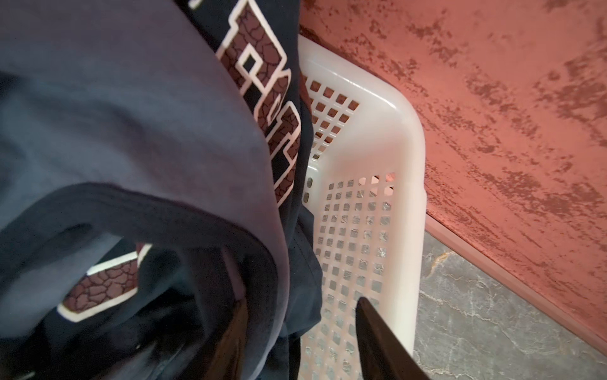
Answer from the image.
Query: Depth reading at the spot at (469, 275)? Measure in centimeters. A rough figure will do. Digits only.
Result: 29
Query: Compare the depth of the white basket at (394, 165) and the spot at (82, 135). Which is farther?
Result: white basket at (394, 165)
Query: Distance between the spot at (280, 17) and the white basket at (394, 165) please
Measure in centimeters. A rough figure will do. Digits only.
Result: 11
